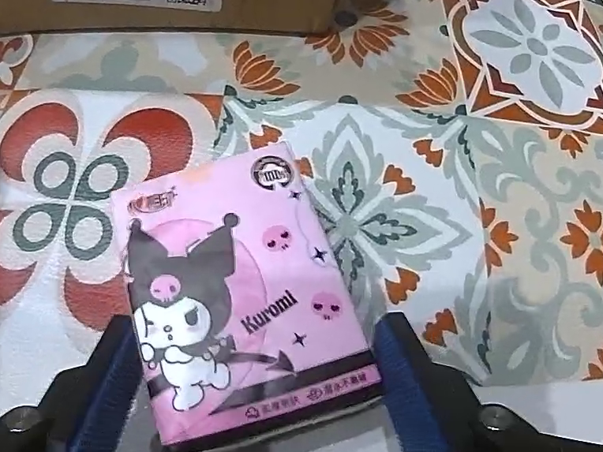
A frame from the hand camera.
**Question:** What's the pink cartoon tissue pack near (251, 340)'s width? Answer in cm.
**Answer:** 4.9 cm.

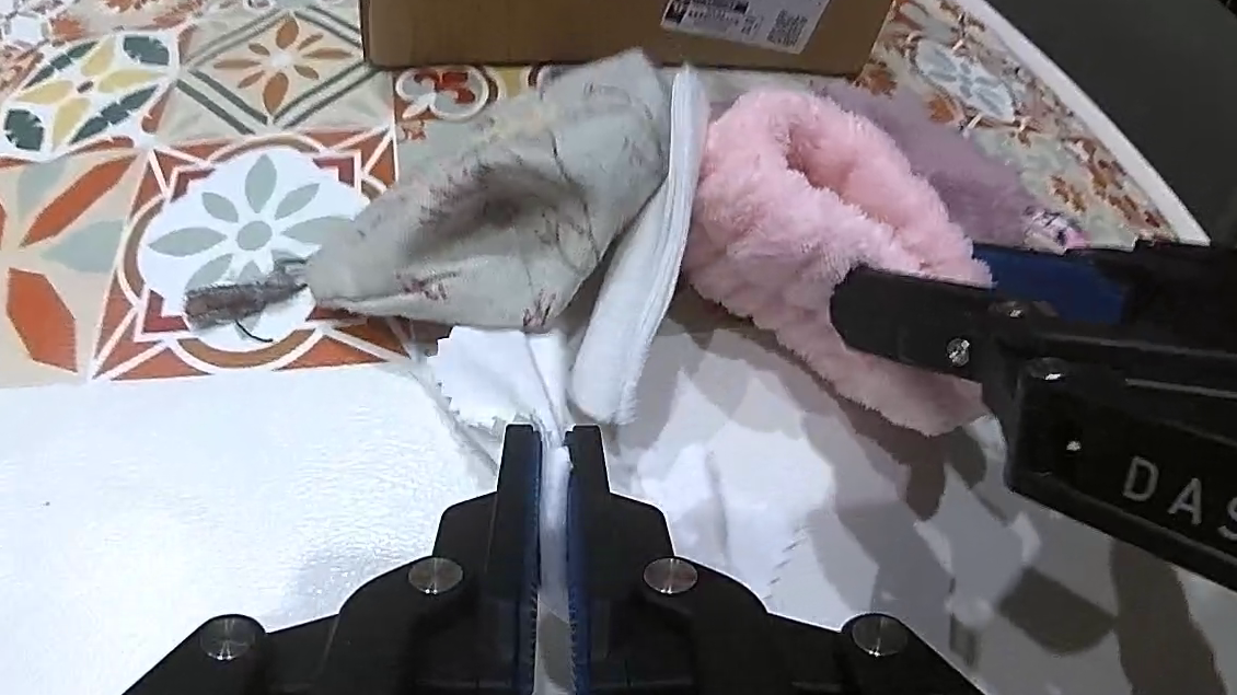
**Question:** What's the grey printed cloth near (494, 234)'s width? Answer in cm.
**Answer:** 3.7 cm.

